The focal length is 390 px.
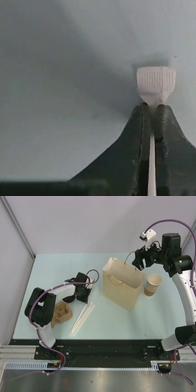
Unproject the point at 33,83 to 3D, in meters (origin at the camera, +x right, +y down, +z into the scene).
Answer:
(-0.023, -0.006, 0.143)

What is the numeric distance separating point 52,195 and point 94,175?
0.050 metres

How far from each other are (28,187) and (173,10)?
0.105 meters

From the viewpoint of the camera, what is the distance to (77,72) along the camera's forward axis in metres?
0.141

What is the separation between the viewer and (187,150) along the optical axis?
0.095 metres

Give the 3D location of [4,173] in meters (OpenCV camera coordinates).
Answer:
(-0.037, 0.030, 0.167)

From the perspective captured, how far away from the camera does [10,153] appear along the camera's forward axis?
0.161 m

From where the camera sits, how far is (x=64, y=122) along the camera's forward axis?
0.153 metres

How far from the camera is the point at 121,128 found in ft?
0.508

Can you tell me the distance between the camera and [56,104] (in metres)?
0.148

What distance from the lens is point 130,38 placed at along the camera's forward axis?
0.437ft

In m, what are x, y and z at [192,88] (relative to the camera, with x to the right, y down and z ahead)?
(0.036, -0.004, 0.144)

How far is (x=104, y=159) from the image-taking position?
0.093 m

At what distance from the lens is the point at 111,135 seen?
15.7cm

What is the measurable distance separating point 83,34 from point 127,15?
0.65 inches

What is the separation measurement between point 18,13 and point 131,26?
0.122ft
